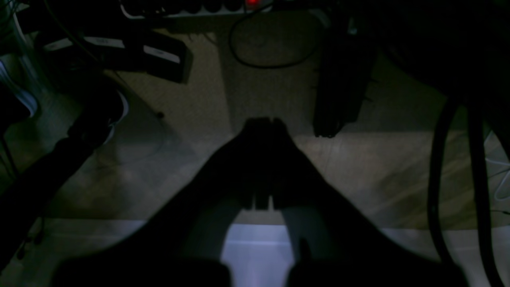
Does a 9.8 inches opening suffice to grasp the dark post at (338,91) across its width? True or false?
True

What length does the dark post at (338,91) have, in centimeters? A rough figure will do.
Approximately 26 centimeters

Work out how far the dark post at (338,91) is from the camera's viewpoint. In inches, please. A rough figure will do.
Approximately 22 inches

